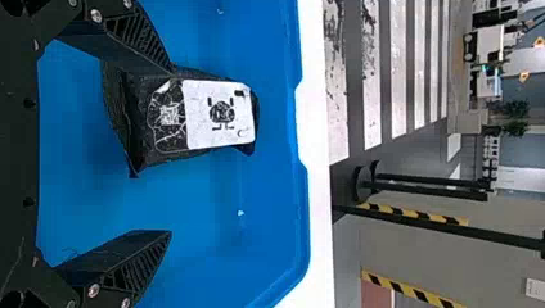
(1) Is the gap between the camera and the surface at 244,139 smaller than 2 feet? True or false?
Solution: true
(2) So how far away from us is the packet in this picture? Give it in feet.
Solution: 0.8 feet
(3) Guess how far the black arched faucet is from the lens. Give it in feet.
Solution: I don't see the black arched faucet anywhere in the frame.
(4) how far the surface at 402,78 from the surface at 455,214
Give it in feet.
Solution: 5.8 feet
